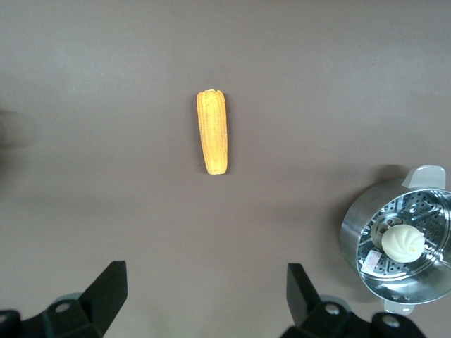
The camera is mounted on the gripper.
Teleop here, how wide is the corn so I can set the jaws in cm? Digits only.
4.7
